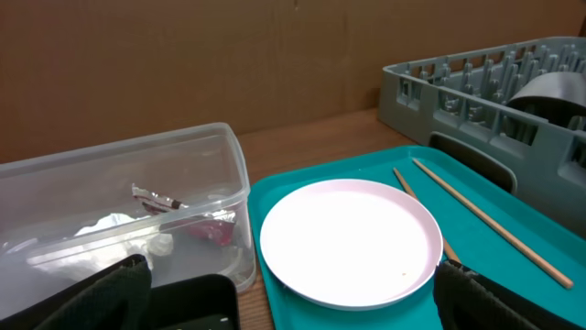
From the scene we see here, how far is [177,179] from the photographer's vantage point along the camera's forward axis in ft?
1.321

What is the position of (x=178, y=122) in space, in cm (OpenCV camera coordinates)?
(-22.4, -8.4, 57.2)

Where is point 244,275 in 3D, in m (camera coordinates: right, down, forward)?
(-0.049, 0.106, 0.288)

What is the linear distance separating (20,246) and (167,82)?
0.321 meters

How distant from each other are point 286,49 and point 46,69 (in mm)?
401

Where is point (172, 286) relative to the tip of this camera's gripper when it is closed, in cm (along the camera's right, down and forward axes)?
(-10.0, 6.6, 15.0)

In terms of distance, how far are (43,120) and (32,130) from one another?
0.028m

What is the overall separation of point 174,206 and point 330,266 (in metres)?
0.183

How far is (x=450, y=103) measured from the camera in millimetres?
445

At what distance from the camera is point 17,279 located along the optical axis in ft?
0.736

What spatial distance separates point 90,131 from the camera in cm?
53.8

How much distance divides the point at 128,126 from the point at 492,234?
591 mm

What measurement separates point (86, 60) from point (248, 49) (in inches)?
10.58

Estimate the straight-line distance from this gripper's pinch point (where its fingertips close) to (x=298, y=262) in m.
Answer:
0.220

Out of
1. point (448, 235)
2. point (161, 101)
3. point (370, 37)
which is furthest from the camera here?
point (370, 37)

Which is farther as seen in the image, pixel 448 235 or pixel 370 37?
pixel 370 37

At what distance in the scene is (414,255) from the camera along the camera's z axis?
11.65 inches

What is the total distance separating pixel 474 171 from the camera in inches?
16.32

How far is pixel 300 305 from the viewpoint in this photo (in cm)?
26.7

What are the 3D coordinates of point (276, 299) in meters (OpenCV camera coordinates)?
(-0.016, 0.118, 0.263)

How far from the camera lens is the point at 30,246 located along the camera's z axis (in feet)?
1.177

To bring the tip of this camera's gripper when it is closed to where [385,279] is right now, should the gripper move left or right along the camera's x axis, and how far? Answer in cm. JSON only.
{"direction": "right", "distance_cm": 8.6}

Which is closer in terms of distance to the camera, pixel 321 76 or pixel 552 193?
pixel 552 193

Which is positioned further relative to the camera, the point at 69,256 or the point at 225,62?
the point at 225,62

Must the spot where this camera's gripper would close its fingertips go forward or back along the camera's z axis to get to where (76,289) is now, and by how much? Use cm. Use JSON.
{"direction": "back", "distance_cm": 2.7}

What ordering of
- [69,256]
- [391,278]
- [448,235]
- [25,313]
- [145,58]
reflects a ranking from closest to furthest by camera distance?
[25,313], [69,256], [391,278], [448,235], [145,58]

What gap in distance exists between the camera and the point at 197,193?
42.0 cm
